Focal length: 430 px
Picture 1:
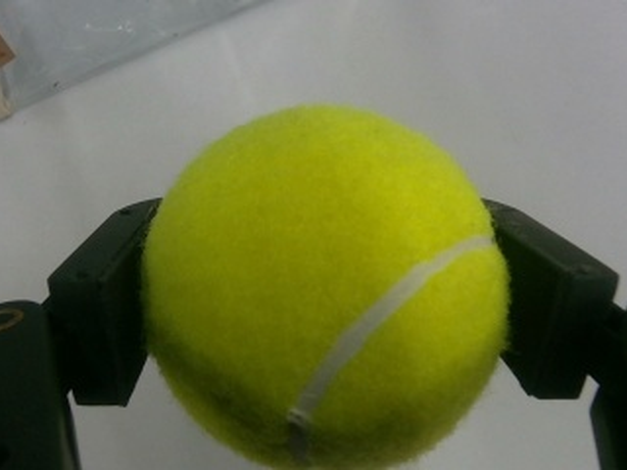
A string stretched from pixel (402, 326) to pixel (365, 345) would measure 0.6 centimeters.
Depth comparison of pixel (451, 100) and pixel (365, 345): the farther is pixel (451, 100).
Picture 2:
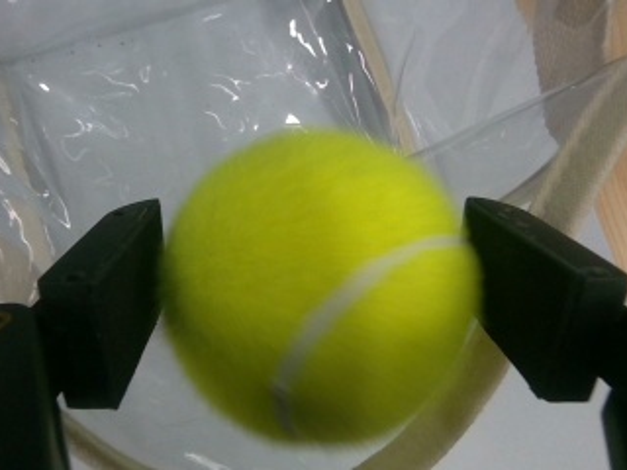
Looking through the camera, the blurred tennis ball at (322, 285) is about 8.1 centimeters away.
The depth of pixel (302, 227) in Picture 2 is 8.5 centimeters.
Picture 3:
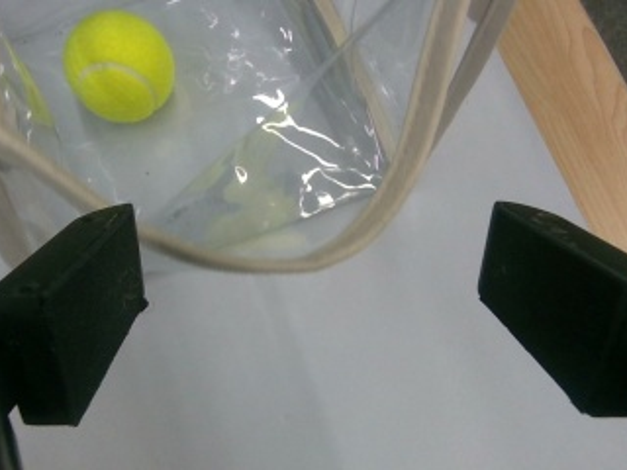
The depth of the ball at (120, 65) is 24.4 centimeters.
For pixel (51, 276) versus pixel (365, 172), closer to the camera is pixel (51, 276).
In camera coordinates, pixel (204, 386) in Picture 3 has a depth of 27.2 centimeters.
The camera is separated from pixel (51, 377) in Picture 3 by 6.5 centimeters.
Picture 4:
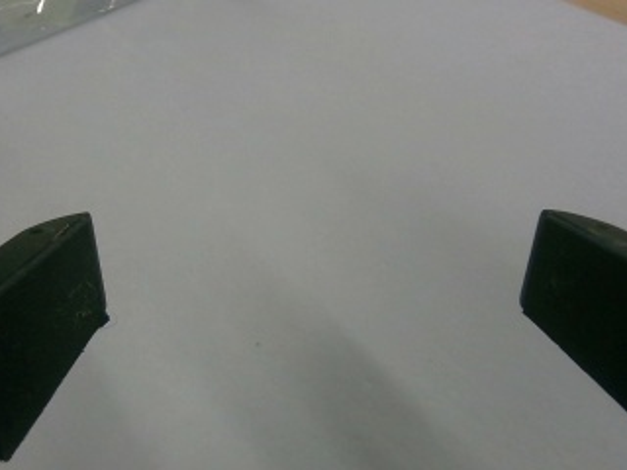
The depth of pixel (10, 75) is 23.8 centimeters.
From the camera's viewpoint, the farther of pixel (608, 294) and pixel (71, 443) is pixel (71, 443).
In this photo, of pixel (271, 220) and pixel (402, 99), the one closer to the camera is pixel (271, 220).
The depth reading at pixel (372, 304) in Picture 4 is 16.3 centimeters.
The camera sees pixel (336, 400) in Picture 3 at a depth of 28.1 centimeters.
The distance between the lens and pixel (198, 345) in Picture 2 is 8.7 centimeters.
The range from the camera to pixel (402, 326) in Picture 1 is 6.4 centimeters.
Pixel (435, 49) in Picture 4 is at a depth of 26.2 centimeters.
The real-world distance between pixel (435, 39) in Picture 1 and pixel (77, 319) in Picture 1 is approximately 20.7 centimeters.
